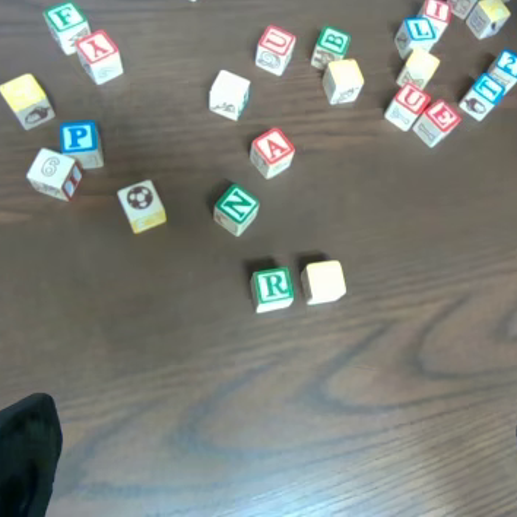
Operator: Pick the green-faced cube near x=238, y=205 as your reference: is the block near x=24, y=94 to the left or to the right in the frame? Answer in JSON.
Robot: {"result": "left"}
Operator: Which vertical direction in the frame gets the green-faced cube near x=238, y=205 over to the block near x=24, y=94? Answer in JSON.
Robot: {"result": "up"}
Operator: Is the gripper's fingertip position short of the block near x=24, y=94 after moving 60 cm forward? Answer in JSON.
Robot: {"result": false}
